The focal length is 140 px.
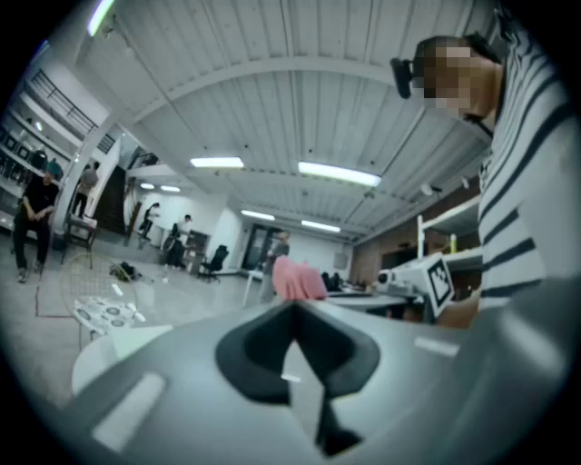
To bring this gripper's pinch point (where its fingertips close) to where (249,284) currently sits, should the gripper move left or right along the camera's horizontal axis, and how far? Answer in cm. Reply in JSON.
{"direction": "left", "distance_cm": 86.7}

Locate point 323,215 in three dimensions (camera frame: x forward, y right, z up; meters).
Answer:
(4.405, 1.046, 0.565)

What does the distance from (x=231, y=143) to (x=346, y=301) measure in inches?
115.48

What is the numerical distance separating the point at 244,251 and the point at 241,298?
101.89 inches

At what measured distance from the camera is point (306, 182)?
9.120 feet

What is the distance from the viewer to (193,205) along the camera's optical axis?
4.101 m

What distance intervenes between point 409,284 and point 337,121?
6.645ft

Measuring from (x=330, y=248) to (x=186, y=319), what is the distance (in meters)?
4.857

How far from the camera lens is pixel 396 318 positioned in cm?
11.4

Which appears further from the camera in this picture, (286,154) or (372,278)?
(372,278)

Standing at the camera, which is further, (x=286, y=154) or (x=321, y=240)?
(x=321, y=240)

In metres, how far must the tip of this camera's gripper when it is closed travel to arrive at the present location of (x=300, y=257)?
5.050

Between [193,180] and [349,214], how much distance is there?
4.752 metres

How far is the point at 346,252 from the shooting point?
17.139 ft

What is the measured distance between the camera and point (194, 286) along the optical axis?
2618mm

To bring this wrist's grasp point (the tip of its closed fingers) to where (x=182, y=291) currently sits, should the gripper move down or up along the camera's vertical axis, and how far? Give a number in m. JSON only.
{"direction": "down", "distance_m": 1.098}

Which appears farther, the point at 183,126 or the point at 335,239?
the point at 335,239

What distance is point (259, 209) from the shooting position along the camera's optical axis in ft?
15.654

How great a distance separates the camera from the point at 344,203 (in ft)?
10.996

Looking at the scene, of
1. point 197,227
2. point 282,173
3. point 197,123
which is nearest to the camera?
point 197,123

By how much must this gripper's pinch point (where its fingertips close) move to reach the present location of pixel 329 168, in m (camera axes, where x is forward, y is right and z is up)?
(1.713, 0.541, 0.980)

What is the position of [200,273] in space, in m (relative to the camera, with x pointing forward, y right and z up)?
(3.456, -2.653, -1.189)

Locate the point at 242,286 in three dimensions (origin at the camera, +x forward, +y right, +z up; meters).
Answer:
(3.866, -1.482, -1.630)

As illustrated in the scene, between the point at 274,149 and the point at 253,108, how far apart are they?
79.6cm

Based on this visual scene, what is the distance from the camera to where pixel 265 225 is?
219.27 inches

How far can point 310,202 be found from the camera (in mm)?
3791

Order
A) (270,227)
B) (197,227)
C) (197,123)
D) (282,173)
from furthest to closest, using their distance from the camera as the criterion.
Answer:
(270,227)
(197,227)
(282,173)
(197,123)
